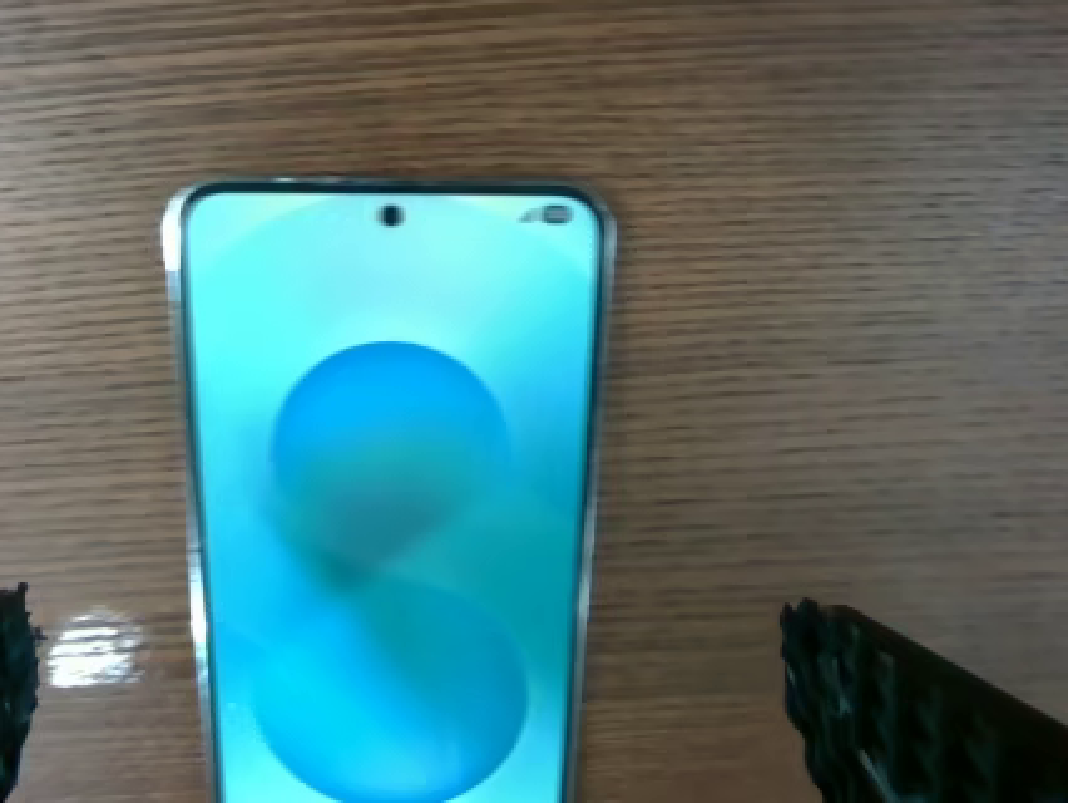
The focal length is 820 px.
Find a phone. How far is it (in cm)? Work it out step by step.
Pixel: (389, 302)
Edge pixels: (191, 490), (592, 490)
Apparent span = 592 − 191 = 401 px
Actual span ≈ 7.3 cm
Distance from the camera = focal length × actual span ÷ apparent span = 820 × 7.3 ÷ 401 = 14.9 cm
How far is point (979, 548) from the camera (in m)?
0.161
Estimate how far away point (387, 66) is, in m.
0.134
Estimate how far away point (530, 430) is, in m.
0.144
